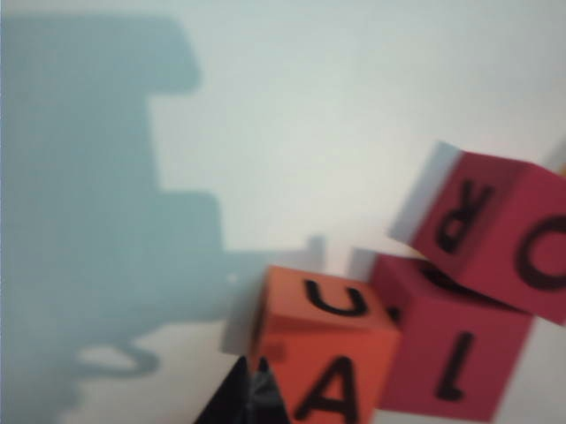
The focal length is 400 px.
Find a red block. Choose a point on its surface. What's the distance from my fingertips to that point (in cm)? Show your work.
Where the fingertips would meet: at (251, 373), depth ≈ 9.5 cm
Red block: at (492, 230), depth ≈ 14.4 cm
Ahead = object depth − fingertip depth = 14.4 − 9.5 = 4.9 cm
Right of the fingertips ≈ 8.1 cm
Down from the fingertips ≈ -3.2 cm
Straight-line distance = √(ahead² + right² + down²) = √(4.9² + 8.1² + (-3.2)²) = 10.0 cm
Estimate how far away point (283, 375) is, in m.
0.148
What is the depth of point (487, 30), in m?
0.177
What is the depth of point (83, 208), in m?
0.184
